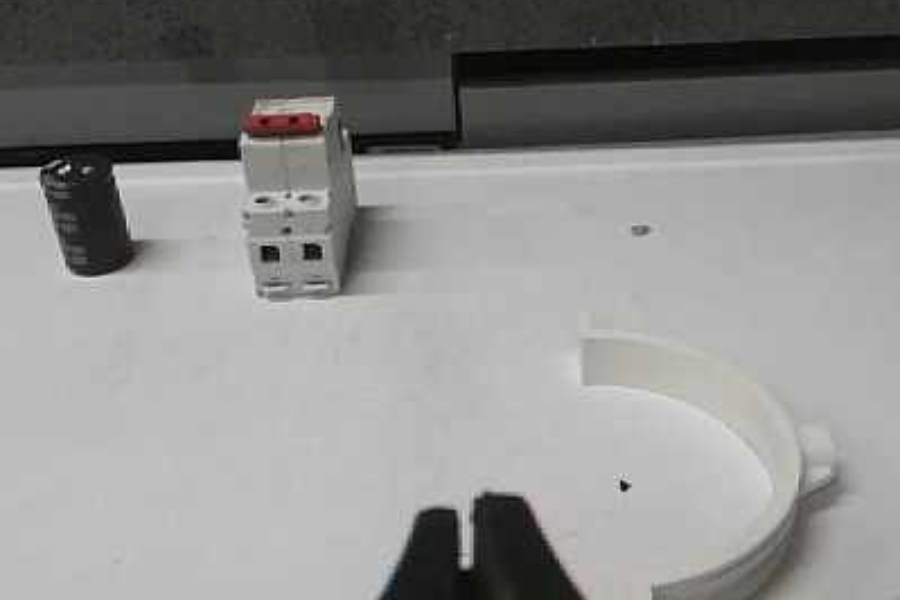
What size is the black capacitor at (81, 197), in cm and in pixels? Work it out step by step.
True size ≈ 5.2 cm
Opposite edges: (71, 157), (102, 273)
Apparent size = √((102 - 71)² + (273 - 157)²) = 120 px
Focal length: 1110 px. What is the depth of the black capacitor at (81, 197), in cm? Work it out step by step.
Distance = focal length × true size / apparent size = 1110 × 5.2 / 120 = 48.1 cm
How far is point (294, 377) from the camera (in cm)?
42.1
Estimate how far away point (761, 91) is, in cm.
56.4
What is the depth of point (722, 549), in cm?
30.7
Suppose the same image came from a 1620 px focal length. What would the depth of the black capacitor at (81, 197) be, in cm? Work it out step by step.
Distance = focal length × true size / apparent size = 1620 × 5.2 / 120 = 70.2 cm
